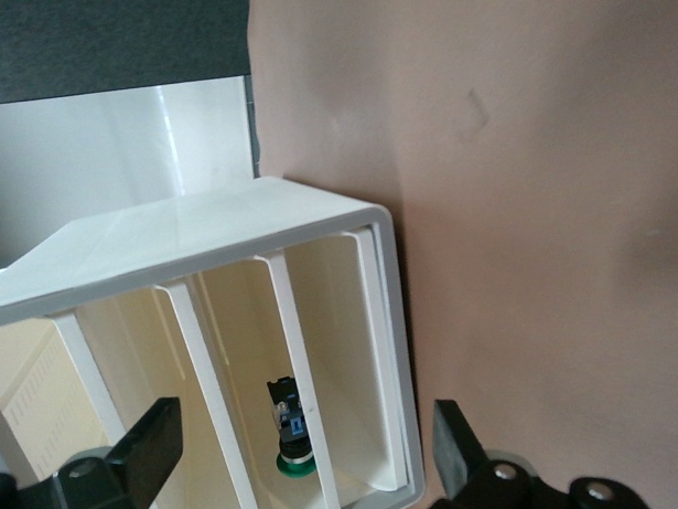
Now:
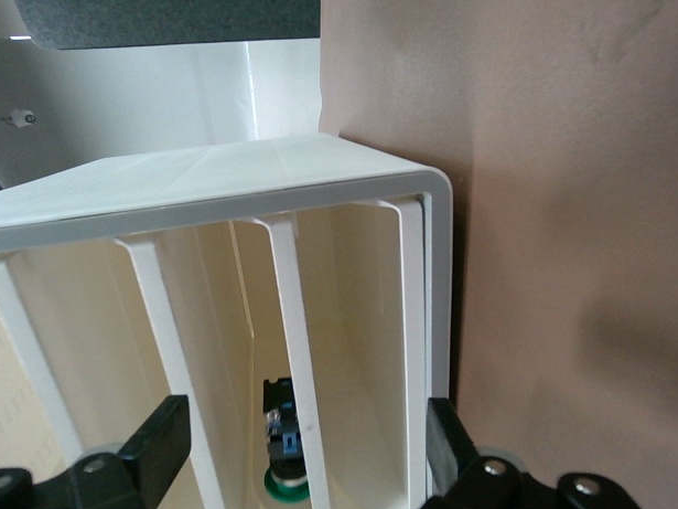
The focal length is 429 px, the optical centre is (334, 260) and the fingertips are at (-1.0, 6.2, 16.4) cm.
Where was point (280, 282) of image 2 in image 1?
[280, 300]
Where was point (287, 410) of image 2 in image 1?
[291, 399]
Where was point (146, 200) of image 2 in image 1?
[177, 252]
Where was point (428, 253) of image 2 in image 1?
[381, 265]
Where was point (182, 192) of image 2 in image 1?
[199, 243]
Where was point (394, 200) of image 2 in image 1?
[352, 230]
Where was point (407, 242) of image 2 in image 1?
[365, 259]
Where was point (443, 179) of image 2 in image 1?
[385, 211]
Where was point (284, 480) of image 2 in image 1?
[294, 459]
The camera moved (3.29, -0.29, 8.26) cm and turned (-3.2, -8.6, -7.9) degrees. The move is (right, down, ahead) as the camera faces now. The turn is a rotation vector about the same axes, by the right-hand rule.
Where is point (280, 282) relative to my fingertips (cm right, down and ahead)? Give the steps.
Same point in image 1: (280, 300)
Lens distortion: small
With the camera's turn undone = (280, 300) rotated by (3.2, 8.6, 7.9) degrees = (341, 272)
Disparity in x = 341 - 280 = 61 px
Pixels from centre = 341 - 334 = 7 px
Depth = (focal length × move right - pixels from centre × move ahead) / disparity = (429 × 3.29 - 7 × 8.26) / 61 = (1411.41 - 57.82) / 61 = 1353.59 / 61 = 22.2 cm
Right of the camera = (x - centre x) × depth / focal length = (280 - 334) × 22.2 / 429 = -2.8 cm
Down from the camera = (y - centre y) × depth / focal length = (282 - 260) × 22.2 / 429 = 1.1 cm
From the fingertips = (right, down, depth) - fingertips = (-2.8, 1.1, 22.2) - (-1.0, 6.2, 16.4) = (-1.8, -5.1, 5.8) cm
Would the fingertips close on that exact spot? no
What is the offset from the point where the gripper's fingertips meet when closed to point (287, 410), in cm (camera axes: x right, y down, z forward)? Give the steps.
Same point in image 1: (291, 399)
Lens distortion: small
With the camera's turn undone = (291, 399) rotated by (3.2, 8.6, 7.9) degrees = (339, 370)
Disparity in x = 339 - 287 = 52 px
Pixels from centre = 339 - 334 = 5 px
Depth = (focal length × move right - pixels from centre × move ahead) / disparity = (429 × 3.29 - 5 × 8.26) / 52 = (1411.41 - 41.3) / 52 = 1370.11 / 52 = 26.3 cm
Right of the camera = (x - centre x) × depth / focal length = (287 - 334) × 26.3 / 429 = -2.9 cm
Down from the camera = (y - centre y) × depth / focal length = (410 - 260) × 26.3 / 429 = 9.2 cm
From the fingertips = (right, down, depth) - fingertips = (-2.9, 9.2, 26.3) - (-1.0, 6.2, 16.4) = (-1.9, 3.0, 9.9) cm
Would the fingertips close on that exact spot? no
